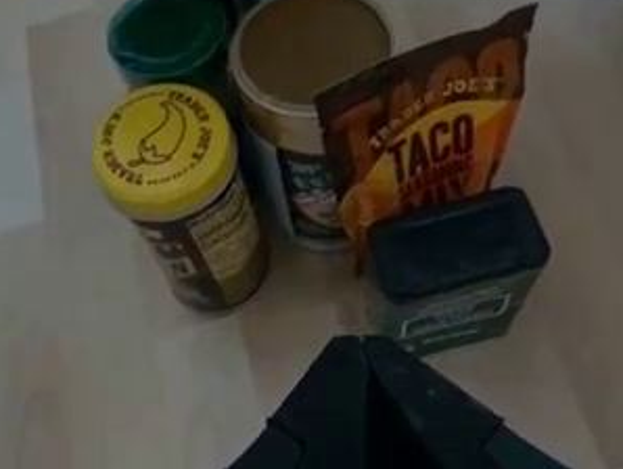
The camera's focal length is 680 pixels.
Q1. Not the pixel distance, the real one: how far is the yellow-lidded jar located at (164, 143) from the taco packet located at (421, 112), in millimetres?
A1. Around 90 mm, point to point.

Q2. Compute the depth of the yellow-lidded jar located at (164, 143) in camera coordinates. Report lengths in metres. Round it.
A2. Maybe 0.23 m.

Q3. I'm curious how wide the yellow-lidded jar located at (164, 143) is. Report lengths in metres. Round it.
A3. My estimate is 0.04 m.

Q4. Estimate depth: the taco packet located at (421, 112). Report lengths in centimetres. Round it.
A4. It's about 24 cm away.

